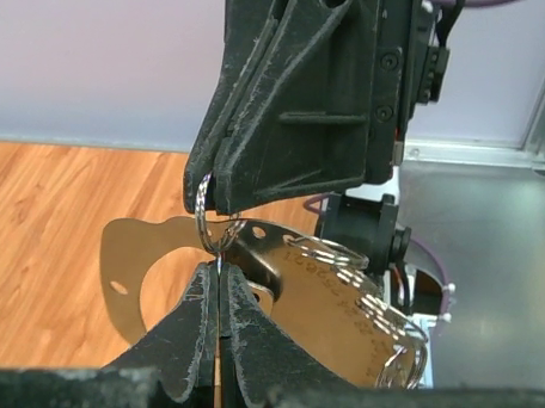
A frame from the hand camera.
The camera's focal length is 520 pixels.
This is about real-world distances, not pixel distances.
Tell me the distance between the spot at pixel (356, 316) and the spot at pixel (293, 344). Around 7.9 cm.
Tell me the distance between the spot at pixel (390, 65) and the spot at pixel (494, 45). Around 60.1 cm.
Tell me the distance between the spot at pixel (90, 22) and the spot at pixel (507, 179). Around 64.7 cm.
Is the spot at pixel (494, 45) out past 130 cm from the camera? No.
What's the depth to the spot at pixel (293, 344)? Around 9.0 cm.
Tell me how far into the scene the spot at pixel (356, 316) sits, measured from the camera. Around 16.4 cm.
